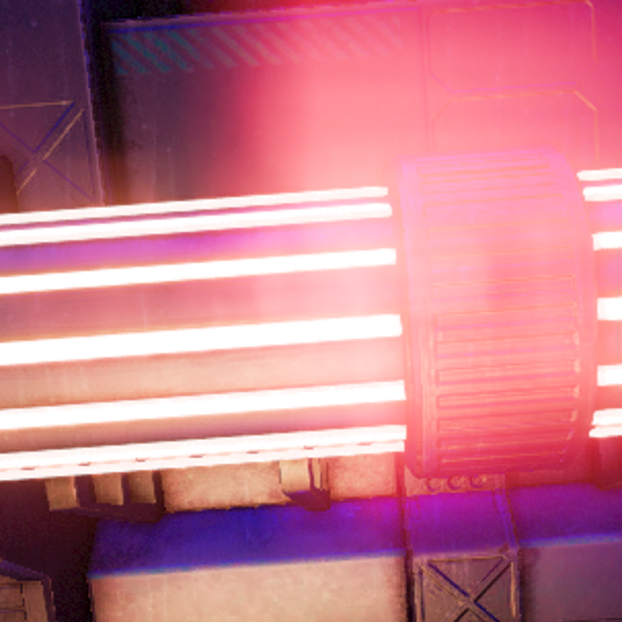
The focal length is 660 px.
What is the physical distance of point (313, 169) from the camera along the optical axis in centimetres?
231

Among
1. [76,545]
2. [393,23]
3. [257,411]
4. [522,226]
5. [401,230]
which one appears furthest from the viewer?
[76,545]

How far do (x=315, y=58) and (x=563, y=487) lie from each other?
6.26ft

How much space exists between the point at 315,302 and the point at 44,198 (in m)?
1.20

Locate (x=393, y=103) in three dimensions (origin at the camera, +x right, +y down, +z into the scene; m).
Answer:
(0.29, -0.73, 2.26)

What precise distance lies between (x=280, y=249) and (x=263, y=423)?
1.43 ft

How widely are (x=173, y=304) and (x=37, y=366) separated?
356mm

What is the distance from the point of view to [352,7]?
7.25ft

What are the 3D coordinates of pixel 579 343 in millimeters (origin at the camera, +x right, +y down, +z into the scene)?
(597, 71, 1419)

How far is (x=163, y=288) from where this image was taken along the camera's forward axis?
5.13 feet

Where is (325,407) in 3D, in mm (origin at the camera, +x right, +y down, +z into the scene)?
(40, 233, 1613)

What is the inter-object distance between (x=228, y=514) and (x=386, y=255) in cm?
160

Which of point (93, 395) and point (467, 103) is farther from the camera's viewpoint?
point (467, 103)

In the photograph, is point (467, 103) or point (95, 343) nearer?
point (95, 343)

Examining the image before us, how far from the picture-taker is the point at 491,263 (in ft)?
4.62

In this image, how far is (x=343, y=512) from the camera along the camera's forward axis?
265cm

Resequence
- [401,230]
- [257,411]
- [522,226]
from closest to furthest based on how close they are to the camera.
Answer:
[522,226]
[401,230]
[257,411]

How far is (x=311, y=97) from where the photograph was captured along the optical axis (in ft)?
7.45

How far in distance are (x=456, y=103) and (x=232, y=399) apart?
4.38 ft

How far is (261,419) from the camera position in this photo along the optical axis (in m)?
1.64

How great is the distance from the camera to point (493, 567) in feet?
7.93

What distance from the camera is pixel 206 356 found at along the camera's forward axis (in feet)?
5.18
